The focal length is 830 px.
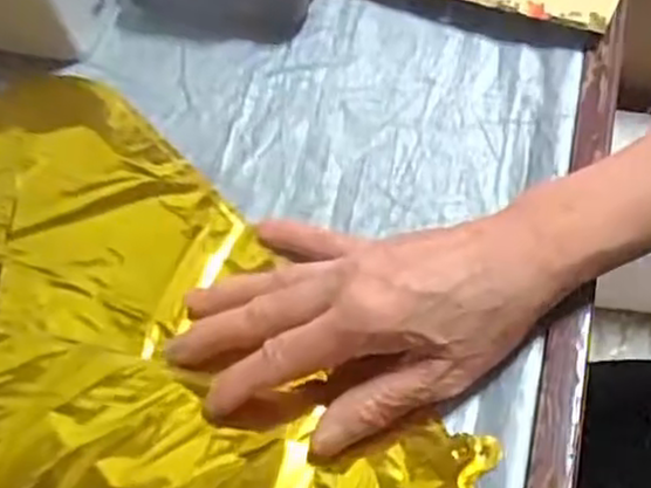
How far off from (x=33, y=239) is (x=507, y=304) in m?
0.255

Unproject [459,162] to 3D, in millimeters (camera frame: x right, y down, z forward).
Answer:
(74, -45, 453)

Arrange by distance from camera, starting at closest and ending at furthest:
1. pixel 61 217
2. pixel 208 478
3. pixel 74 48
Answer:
pixel 208 478 < pixel 61 217 < pixel 74 48

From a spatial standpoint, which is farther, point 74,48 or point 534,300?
point 74,48

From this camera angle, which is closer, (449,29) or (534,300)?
(534,300)

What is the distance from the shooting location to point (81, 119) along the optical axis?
512 millimetres

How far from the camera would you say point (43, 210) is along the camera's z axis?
0.482m

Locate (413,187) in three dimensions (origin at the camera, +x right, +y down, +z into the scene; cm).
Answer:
(4.9, -3.0, 44.9)

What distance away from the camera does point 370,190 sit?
453 mm

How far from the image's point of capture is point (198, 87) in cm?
50.7

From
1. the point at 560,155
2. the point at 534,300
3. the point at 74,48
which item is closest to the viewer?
the point at 534,300

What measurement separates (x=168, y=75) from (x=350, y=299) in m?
0.221

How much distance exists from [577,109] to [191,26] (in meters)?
0.237

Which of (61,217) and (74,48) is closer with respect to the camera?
(61,217)

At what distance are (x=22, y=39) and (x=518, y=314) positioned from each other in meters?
0.343

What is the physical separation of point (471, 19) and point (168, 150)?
18.7cm

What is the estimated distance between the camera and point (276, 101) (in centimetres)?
49.3

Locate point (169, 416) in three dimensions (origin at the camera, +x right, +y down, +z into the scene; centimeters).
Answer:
(-6.7, 7.9, 40.8)

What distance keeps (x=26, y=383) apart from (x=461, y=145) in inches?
9.53

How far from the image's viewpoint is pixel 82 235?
47.1cm

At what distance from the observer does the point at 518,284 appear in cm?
35.3

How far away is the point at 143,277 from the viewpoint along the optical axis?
0.453m

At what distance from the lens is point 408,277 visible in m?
0.359
